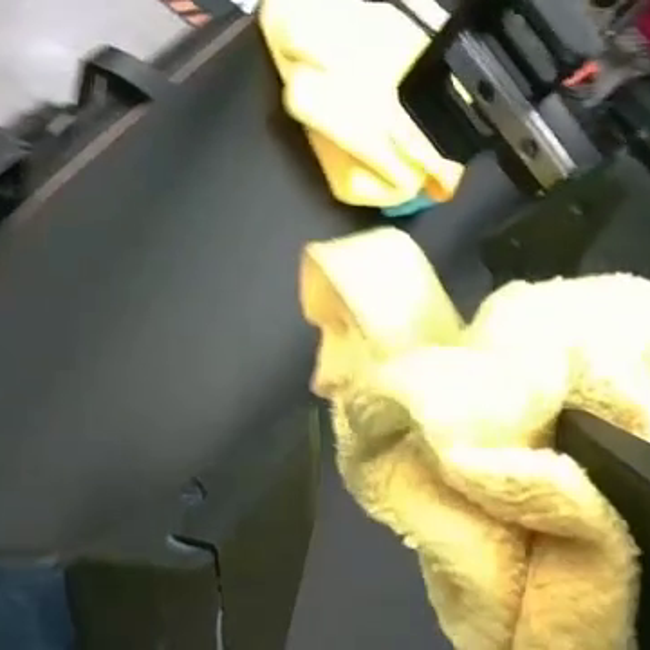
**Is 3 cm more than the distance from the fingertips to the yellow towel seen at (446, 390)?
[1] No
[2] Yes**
2

